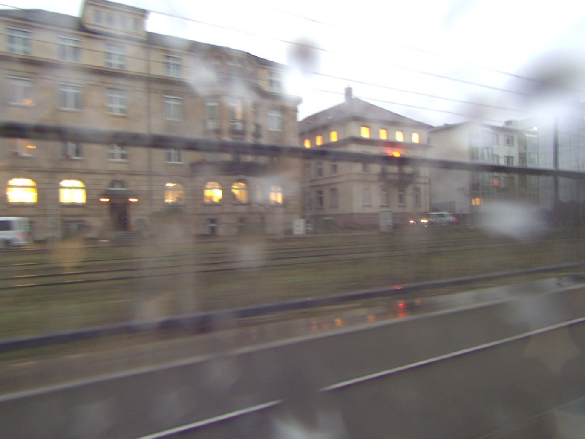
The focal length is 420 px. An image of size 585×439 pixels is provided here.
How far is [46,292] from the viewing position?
209 inches

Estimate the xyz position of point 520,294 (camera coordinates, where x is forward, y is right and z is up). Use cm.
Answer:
(339, 175, -56)

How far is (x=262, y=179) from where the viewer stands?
41065mm

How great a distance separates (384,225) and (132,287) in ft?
99.3

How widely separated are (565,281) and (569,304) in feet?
0.75

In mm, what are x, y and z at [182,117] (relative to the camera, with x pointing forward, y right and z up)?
(3450, -921, 820)

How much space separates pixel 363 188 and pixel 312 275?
44664mm

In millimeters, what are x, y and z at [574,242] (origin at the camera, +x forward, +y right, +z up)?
(4409, 2787, -217)

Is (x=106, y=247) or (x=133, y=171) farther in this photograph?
(x=133, y=171)

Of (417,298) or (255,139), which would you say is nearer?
(417,298)

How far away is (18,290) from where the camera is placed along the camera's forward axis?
5710mm

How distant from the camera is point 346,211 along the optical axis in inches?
1950

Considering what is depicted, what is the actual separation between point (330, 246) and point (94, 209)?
1227cm

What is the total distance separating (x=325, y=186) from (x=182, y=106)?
49.7 m

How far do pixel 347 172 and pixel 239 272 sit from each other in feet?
141

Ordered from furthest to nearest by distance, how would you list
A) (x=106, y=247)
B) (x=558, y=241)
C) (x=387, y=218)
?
(x=387, y=218), (x=106, y=247), (x=558, y=241)

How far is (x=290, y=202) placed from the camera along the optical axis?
44144 mm

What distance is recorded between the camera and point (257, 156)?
41287 mm

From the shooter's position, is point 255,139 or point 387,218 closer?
point 387,218

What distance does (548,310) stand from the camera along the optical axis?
3.65 metres

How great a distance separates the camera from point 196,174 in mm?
2126

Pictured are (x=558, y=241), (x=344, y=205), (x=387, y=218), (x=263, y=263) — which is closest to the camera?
(x=558, y=241)

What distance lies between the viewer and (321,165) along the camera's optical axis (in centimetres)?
5346
